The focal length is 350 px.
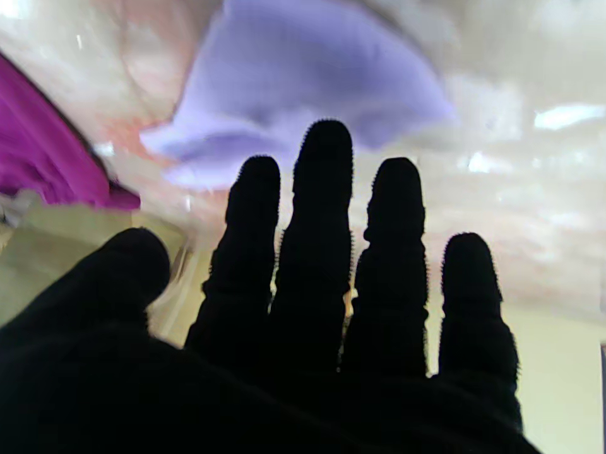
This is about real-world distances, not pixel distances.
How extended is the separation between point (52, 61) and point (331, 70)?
0.446 ft

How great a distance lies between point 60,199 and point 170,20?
0.344 metres

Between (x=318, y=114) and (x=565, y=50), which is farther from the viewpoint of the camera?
(x=318, y=114)

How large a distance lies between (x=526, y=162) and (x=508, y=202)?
1.59 inches

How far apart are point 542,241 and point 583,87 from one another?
0.456 feet

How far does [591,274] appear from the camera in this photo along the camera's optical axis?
25.1cm

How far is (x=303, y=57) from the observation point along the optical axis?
4.64 inches

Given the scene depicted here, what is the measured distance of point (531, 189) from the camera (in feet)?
0.544

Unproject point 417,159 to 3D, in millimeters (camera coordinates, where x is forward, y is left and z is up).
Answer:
(163, -53, 32)

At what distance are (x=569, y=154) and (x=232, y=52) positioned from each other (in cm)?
13.2

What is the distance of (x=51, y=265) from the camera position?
0.437m

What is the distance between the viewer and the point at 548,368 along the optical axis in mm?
398

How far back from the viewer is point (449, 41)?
100 mm

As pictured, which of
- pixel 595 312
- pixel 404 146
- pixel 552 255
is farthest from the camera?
pixel 595 312

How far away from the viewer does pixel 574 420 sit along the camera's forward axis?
0.377 meters

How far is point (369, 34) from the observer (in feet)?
0.339

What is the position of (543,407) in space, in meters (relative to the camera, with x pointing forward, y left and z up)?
(0.392, -0.262, -0.197)

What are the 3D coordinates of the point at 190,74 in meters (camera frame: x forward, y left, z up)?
(0.141, 0.047, 0.064)

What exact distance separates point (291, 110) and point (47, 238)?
47.4cm

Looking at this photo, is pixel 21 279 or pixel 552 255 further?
pixel 21 279

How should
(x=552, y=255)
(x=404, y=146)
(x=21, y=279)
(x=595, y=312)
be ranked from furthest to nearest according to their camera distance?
(x=21, y=279) > (x=595, y=312) > (x=552, y=255) > (x=404, y=146)

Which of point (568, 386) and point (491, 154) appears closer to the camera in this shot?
point (491, 154)

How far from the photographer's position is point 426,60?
0.355 feet
